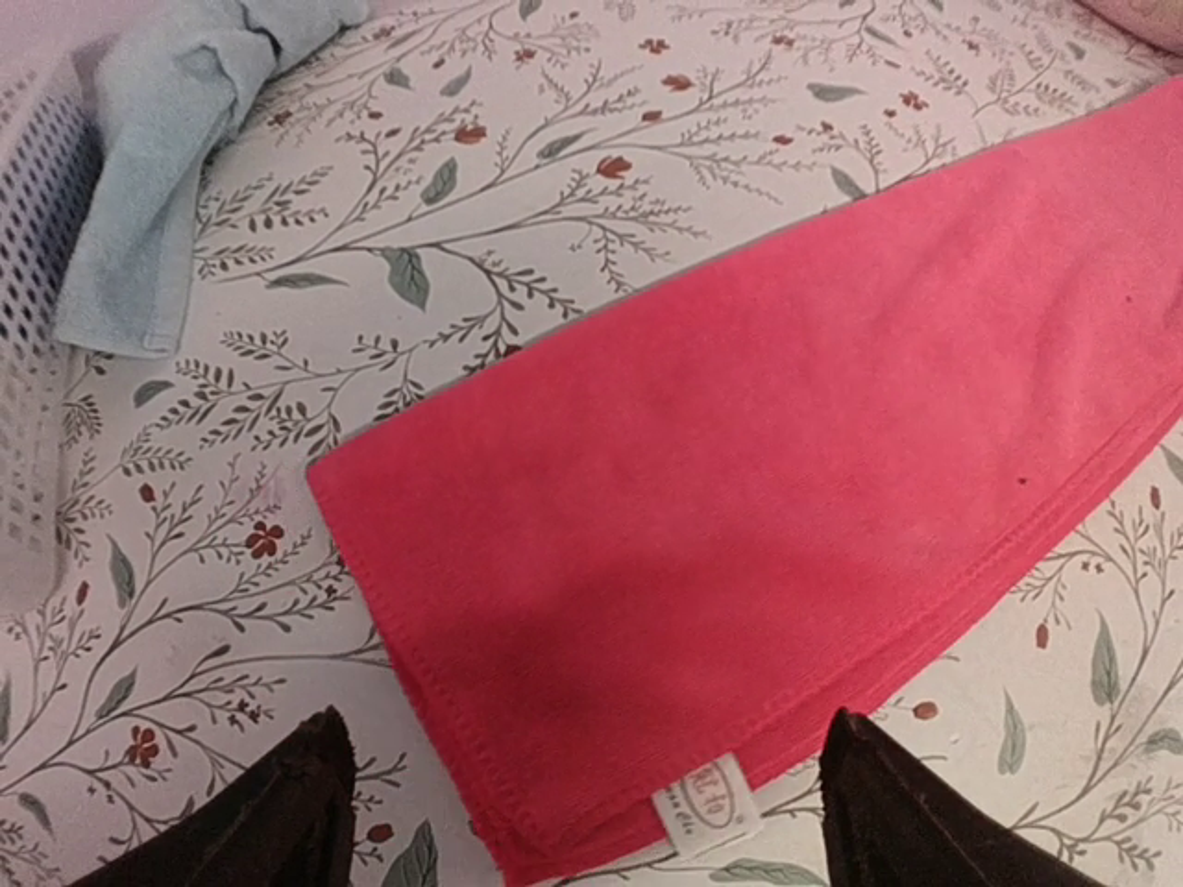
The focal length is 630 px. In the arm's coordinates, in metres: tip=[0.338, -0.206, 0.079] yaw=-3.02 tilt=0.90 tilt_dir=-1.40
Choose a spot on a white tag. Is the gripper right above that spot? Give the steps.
White tag: at (708, 812)
Going straight down, the gripper lands at: (603, 741)
Error right in the picture ≈ 0.029 m
Error up in the picture ≈ -0.021 m
Picture right, in the arm's axes = (cos(yaw), sin(yaw)) = (cos(-3.02), sin(-3.02)) = (-0.993, -0.121)
Picture up, in the arm's axes = (-sin(yaw), cos(yaw)) = (0.121, -0.993)
Move = error right * picture right + error up * picture up = 0.029 * (-0.993, -0.121) + (-0.021) * (0.121, -0.993) = (-0.031, 0.017) m
New position = tip + move = (0.338, -0.206) + (-0.031, 0.017) = (0.307, -0.189) m
Distance to move = sqrt((-0.031)^2 + 0.017^2) = 0.035 m
Lined up (within 0.02 m)? 0.035 >= 0.02, so no
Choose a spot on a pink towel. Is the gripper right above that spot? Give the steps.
Pink towel: at (692, 527)
Going straight down, the gripper lands at: (603, 741)
Error right in the picture ≈ 0.027 m
Error up in the picture ≈ 0.060 m
Picture right, in the arm's axes = (cos(yaw), sin(yaw)) = (cos(-3.02), sin(-3.02)) = (-0.993, -0.121)
Picture up, in the arm's axes = (-sin(yaw), cos(yaw)) = (0.121, -0.993)
Move = error right * picture right + error up * picture up = 0.027 * (-0.993, -0.121) + 0.060 * (0.121, -0.993) = (-0.020, -0.063) m
New position = tip + move = (0.338, -0.206) + (-0.020, -0.063) = (0.318, -0.269) m
Distance to move = sqrt((-0.020)^2 + (-0.063)^2) = 0.066 m
Lined up (within 0.02 m)? 0.066 >= 0.02, so no
